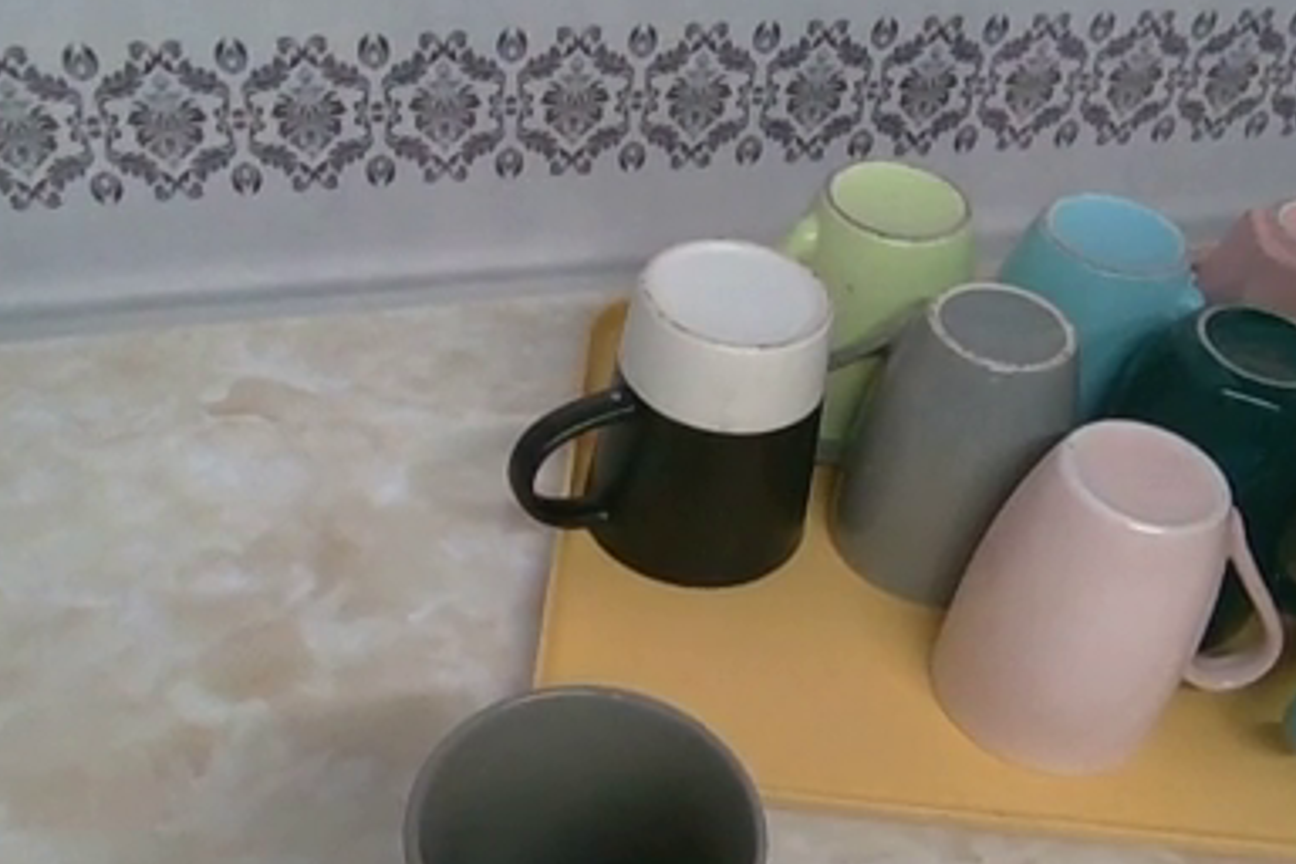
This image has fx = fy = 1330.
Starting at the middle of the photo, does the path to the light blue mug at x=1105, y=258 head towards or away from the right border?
towards
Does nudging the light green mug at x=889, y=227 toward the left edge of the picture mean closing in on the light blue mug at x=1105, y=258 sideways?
no
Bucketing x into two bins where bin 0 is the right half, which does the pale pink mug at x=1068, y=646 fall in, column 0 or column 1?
column 0
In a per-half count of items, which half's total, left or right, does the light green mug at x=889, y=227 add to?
right
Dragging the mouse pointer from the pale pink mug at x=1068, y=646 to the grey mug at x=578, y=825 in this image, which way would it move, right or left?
left
